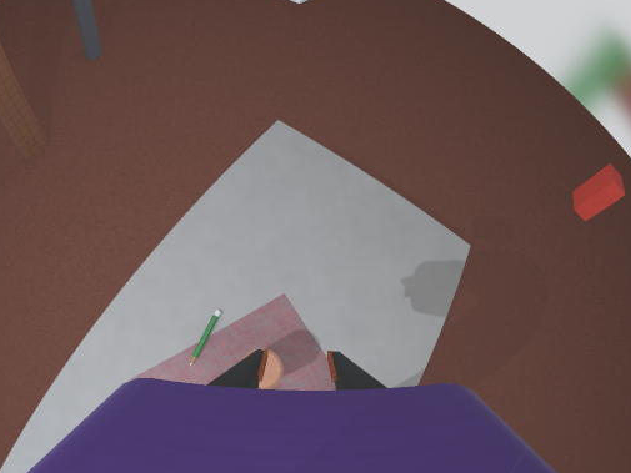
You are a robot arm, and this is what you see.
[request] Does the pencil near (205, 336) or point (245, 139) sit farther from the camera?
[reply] point (245, 139)
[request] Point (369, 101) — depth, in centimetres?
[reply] 182.6
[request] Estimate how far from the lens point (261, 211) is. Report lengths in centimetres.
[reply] 61.6
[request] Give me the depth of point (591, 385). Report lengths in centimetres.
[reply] 139.4
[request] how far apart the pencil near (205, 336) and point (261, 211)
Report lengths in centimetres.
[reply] 25.3
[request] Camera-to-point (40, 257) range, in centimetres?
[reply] 102.2
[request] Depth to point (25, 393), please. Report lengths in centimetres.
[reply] 79.5
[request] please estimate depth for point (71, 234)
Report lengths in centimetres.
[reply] 110.2
